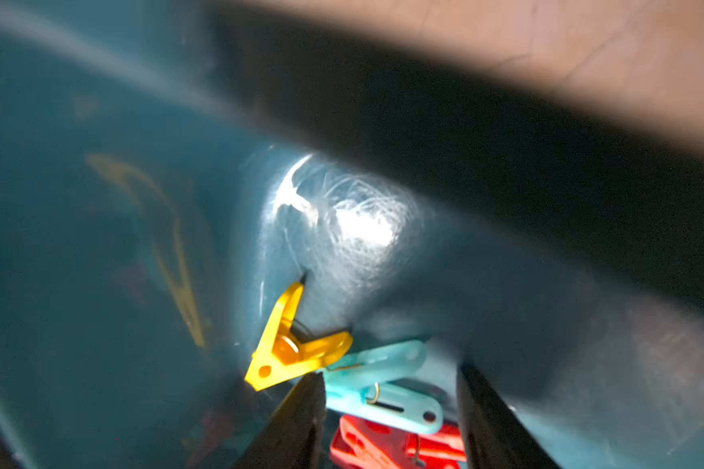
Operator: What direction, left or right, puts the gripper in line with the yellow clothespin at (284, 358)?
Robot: left
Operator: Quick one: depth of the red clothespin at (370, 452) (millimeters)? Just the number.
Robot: 107
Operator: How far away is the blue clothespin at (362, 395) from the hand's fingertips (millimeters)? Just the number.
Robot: 13
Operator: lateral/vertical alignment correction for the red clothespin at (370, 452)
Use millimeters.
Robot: left: 7, down: 31
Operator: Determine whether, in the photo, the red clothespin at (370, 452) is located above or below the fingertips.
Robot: below
